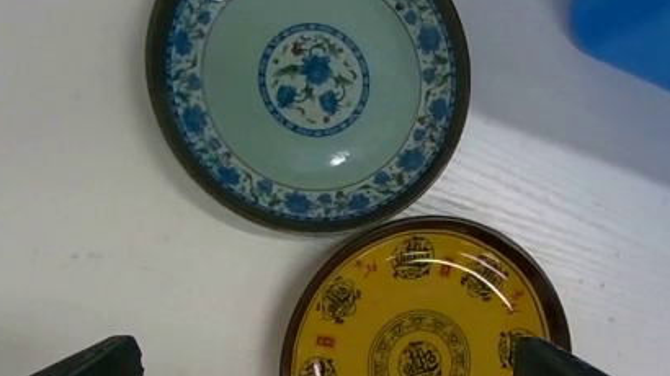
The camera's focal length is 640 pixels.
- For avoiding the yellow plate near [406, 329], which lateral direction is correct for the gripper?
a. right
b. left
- b
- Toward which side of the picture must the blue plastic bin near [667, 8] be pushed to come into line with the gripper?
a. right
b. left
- b
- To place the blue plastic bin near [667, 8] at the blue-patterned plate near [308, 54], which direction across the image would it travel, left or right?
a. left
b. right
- a
